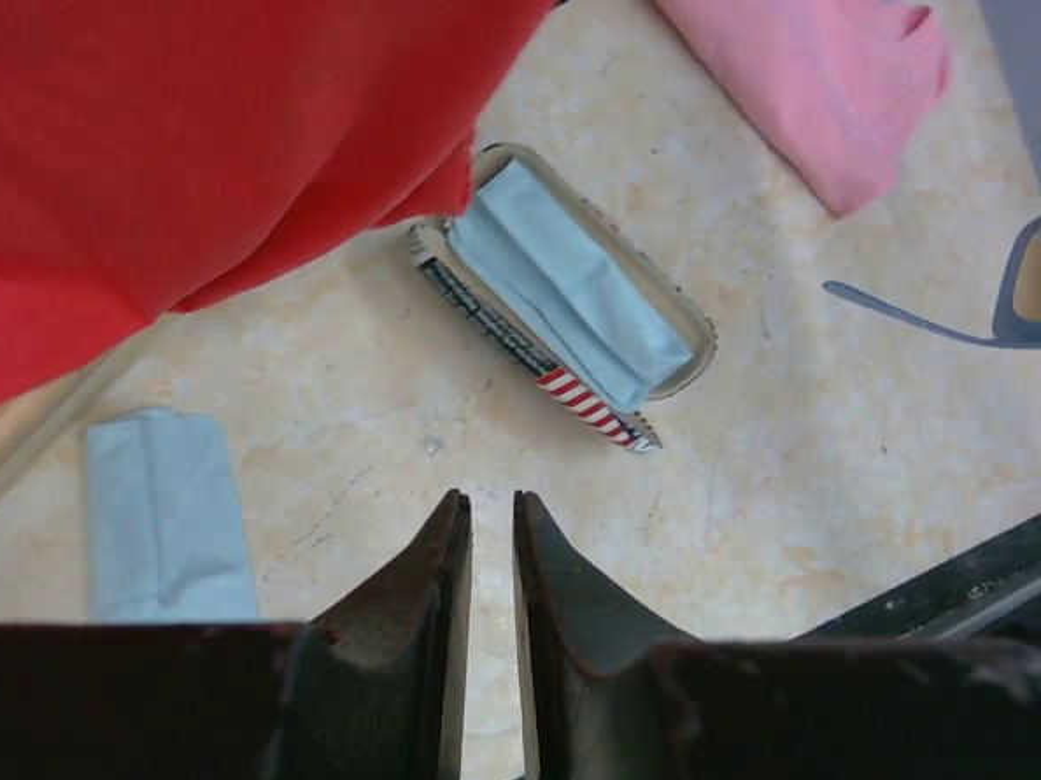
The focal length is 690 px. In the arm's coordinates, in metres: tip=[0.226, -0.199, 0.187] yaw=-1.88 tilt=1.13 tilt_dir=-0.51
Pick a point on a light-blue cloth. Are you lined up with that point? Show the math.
Light-blue cloth: at (170, 561)
Going straight down, the gripper lands at: (348, 542)
Gap right in the picture ≈ -0.073 m
Gap up in the picture ≈ -0.010 m
Picture right, in the arm's axes = (cos(yaw), sin(yaw)) = (cos(-1.88), sin(-1.88)) = (-0.304, -0.953)
Picture up, in the arm's axes = (-sin(yaw), cos(yaw)) = (0.953, -0.304)
Move = gap right × picture right + gap up × picture up = -0.073 × (-0.304, -0.953) + (-0.010) × (0.953, -0.304) = (0.013, 0.073) m
Goal = tip + move = (0.226, -0.199) + (0.013, 0.073) = (0.239, -0.126) m
Distance to move = √(0.013² + 0.073²) = 0.074 m
Lined up (within 0.02 m)? 0.074 ≥ 0.02, so no
